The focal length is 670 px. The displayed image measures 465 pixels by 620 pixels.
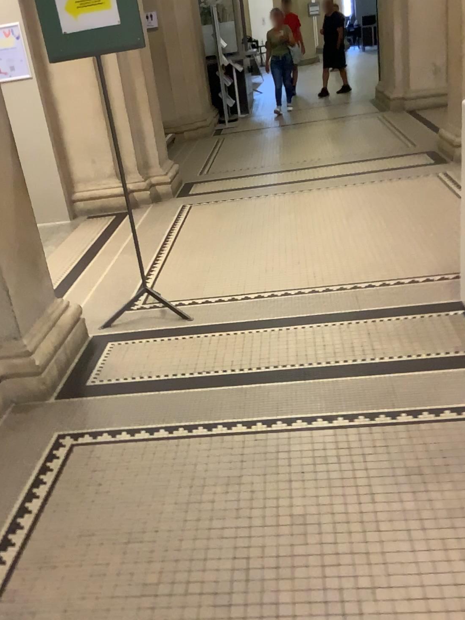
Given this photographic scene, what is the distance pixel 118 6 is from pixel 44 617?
2767 mm

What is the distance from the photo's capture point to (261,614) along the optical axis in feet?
5.86

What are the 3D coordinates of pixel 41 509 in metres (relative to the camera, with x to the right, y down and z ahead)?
(-0.67, 0.70, 2.34)

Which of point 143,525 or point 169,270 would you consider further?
point 169,270

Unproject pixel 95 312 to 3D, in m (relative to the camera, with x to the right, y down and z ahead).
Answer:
(-0.83, 0.01, 4.06)

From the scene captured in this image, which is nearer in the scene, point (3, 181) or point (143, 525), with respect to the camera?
point (143, 525)

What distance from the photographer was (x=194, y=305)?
12.9 feet

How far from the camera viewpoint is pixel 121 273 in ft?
15.4

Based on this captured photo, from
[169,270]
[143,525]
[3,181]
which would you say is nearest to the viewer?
[143,525]

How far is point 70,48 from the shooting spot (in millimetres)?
3418

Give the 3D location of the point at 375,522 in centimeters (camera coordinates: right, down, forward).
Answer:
(44, 65, 205)

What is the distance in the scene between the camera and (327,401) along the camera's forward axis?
2715mm

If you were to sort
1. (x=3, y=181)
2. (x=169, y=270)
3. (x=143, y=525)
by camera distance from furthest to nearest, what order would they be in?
(x=169, y=270), (x=3, y=181), (x=143, y=525)

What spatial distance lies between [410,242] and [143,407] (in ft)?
7.39

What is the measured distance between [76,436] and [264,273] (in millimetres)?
1857

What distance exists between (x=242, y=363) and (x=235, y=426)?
1.73ft

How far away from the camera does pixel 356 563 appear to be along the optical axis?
74.9 inches

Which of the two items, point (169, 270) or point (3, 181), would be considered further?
point (169, 270)

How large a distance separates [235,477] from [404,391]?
78 cm

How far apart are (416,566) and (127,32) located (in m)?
2.77

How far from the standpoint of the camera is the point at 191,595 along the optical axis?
188 cm

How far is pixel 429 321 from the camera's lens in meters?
3.31

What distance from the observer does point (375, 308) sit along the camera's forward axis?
3526 mm
